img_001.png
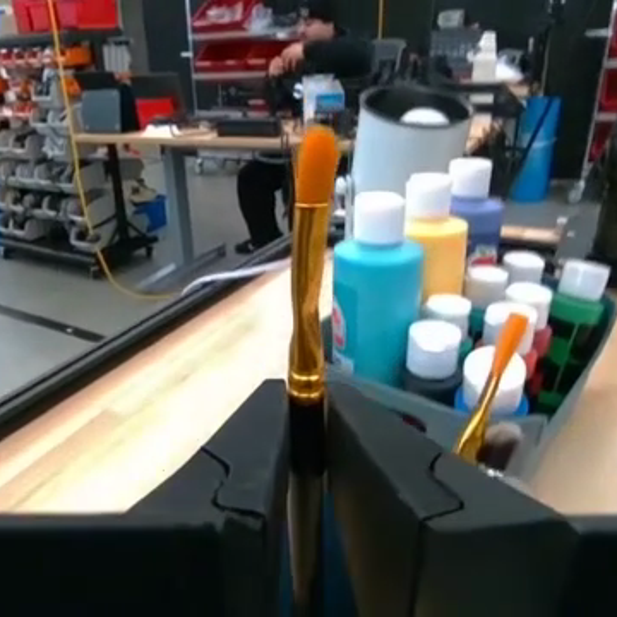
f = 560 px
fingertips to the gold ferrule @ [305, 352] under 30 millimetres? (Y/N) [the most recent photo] Y
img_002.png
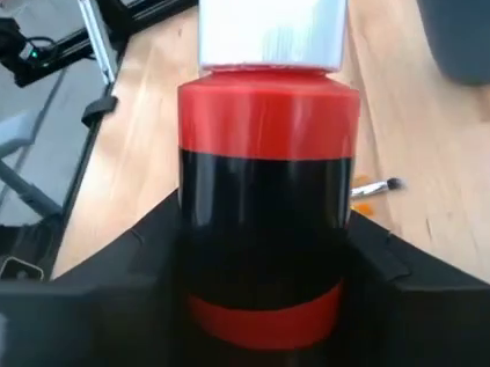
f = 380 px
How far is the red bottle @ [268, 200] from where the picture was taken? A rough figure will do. About 67 millimetres from the camera.
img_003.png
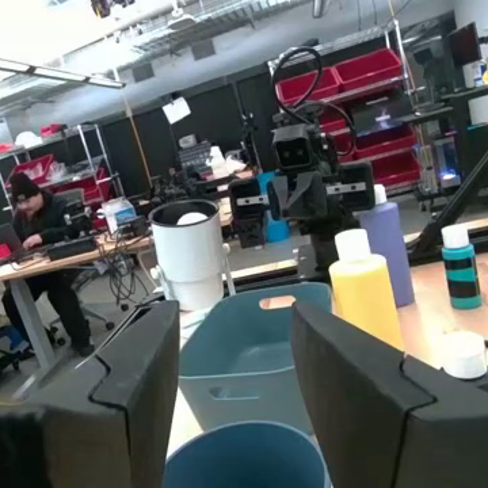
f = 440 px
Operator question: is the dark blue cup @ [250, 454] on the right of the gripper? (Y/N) Y
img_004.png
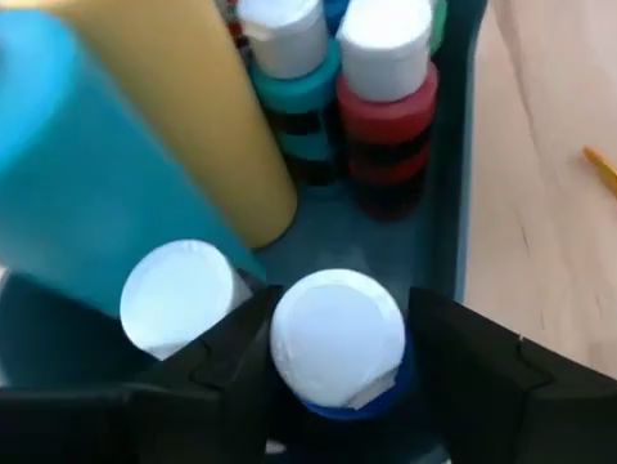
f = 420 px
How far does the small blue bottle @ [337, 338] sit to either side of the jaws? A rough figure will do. Probably 5 millimetres to the left.
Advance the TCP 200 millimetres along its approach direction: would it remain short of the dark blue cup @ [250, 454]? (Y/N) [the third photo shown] N
